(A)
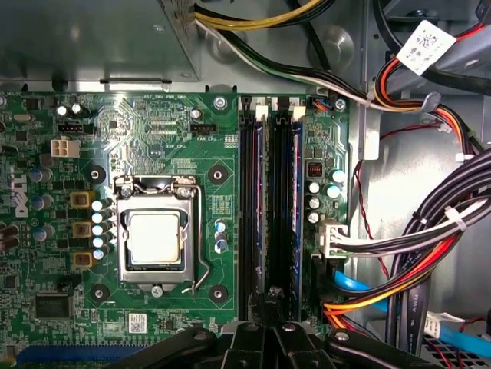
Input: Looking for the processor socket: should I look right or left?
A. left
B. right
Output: A. left
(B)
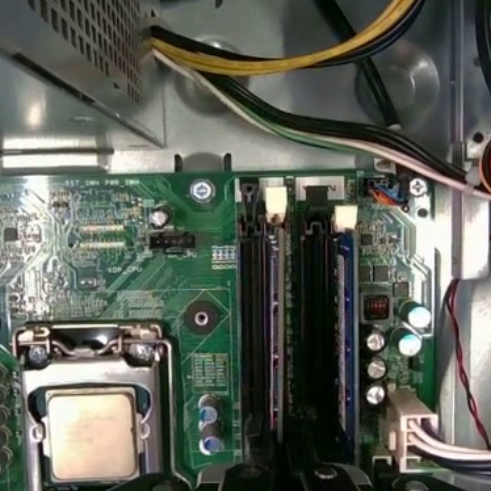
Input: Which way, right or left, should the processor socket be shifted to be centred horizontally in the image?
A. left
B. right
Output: B. right
